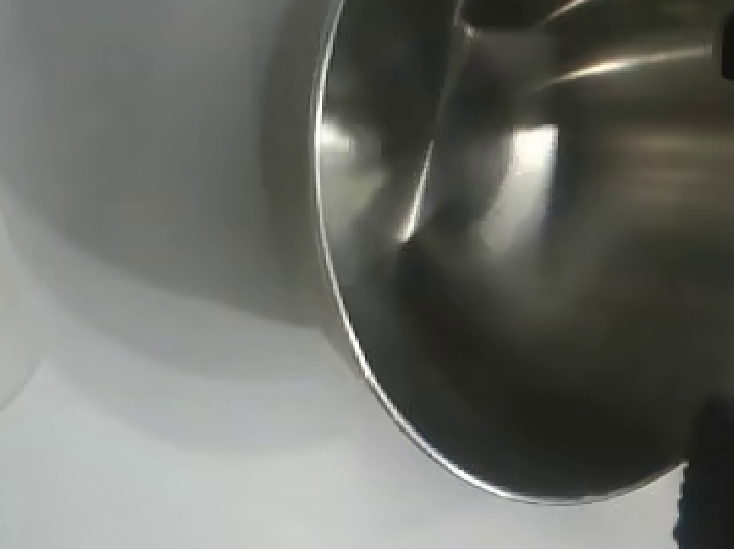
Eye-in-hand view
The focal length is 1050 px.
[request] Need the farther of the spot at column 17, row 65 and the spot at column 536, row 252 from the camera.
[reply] the spot at column 536, row 252
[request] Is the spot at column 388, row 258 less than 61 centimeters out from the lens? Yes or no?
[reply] yes
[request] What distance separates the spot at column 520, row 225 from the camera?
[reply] 36.5 centimeters
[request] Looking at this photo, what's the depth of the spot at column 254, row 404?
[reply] 36.2 centimeters
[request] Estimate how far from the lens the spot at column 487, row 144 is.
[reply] 36.1 centimeters
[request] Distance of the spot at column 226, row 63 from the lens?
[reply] 33.6 centimeters
